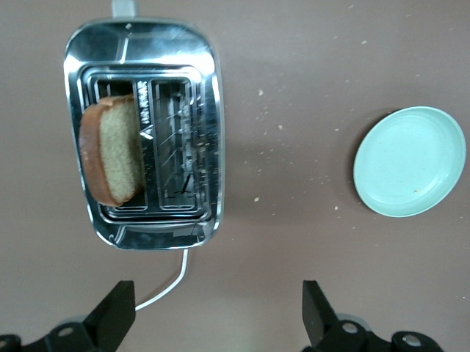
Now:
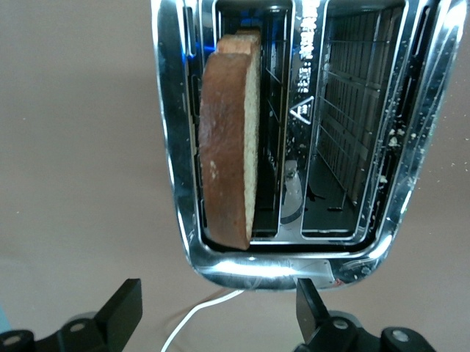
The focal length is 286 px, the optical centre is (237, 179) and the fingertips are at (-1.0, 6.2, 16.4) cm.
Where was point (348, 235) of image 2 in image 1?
[194, 209]
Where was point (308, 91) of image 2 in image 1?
[148, 122]
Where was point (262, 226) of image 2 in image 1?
[137, 202]
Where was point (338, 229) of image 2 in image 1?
[186, 204]
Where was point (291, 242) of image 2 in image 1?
[156, 212]
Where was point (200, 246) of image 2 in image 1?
[101, 219]
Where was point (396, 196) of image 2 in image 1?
[210, 179]
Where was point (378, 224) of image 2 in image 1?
[206, 198]
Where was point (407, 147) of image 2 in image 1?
[207, 150]
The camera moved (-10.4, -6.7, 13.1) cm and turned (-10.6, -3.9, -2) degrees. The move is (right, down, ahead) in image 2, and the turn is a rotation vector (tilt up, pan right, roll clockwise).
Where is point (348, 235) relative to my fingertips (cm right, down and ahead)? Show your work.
Same point in image 1: (194, 209)
Lens distortion: small
With the camera's turn undone = (194, 209) rotated by (10.6, 3.9, 2) degrees = (214, 155)
Shift in x = 214 - 348 = -134 px
Pixels from centre = 214 - 237 = -23 px
Depth = (focal length · move right - pixels from centre · move ahead) / shift = (286 · (-10.4) - (-23) · 13.1) / (-134) = (-2974.4 - (-301.3)) / (-134) = -2673.1 / (-134) = 19.9 cm
Right of the camera = (x - centre x) · depth / focal length = (348 - 237) · 19.9 / 286 = 7.7 cm
Down from the camera = (y - centre y) · depth / focal length = (235 - 179) · 19.9 / 286 = 3.9 cm
From the fingertips = (right, down, depth) - fingertips = (7.7, 3.9, 19.9) - (-1.0, 6.2, 16.4) = (8.7, -2.3, 3.5) cm
Would closing now pinch that exact spot? no
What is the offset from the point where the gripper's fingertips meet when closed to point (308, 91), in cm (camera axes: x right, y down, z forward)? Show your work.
Same point in image 1: (148, 122)
Lens distortion: small
With the camera's turn undone = (148, 122) rotated by (10.6, 3.9, 2) degrees = (168, 63)
Shift in x = 168 - 308 = -140 px
Pixels from centre = 168 - 237 = -69 px
Depth = (focal length · move right - pixels from centre · move ahead) / shift = (286 · (-10.4) - (-69) · 13.1) / (-140) = (-2974.4 - (-903.9)) / (-140) = -2070.5 / (-140) = 14.8 cm
Right of the camera = (x - centre x) · depth / focal length = (308 - 237) · 14.8 / 286 = 3.7 cm
Down from the camera = (y - centre y) · depth / focal length = (91 - 179) · 14.8 / 286 = -4.6 cm
From the fingertips = (right, down, depth) - fingertips = (3.7, -4.6, 14.8) - (-1.0, 6.2, 16.4) = (4.7, -10.8, -1.6) cm
Would closing now pinch that exact spot? no
